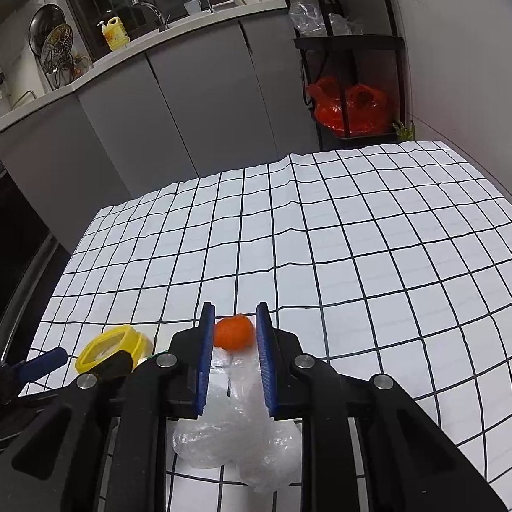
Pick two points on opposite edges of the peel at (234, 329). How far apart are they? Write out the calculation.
Actual span ≈ 2.8 cm
Edge pixels: (234, 315), (234, 351)
Span in pixels = 351 − 315 = 36 px
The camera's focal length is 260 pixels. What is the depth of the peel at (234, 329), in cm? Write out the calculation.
Distance = focal length × actual span ÷ span in pixels = 260 × 2.8 ÷ 36 = 20.2 cm
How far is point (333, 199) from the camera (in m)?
0.290
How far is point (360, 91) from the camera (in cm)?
49.5
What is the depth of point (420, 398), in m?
0.123
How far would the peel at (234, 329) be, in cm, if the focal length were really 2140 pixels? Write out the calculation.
Distance = focal length × actual span ÷ span in pixels = 2140 × 2.8 ÷ 36 = 166.4 cm
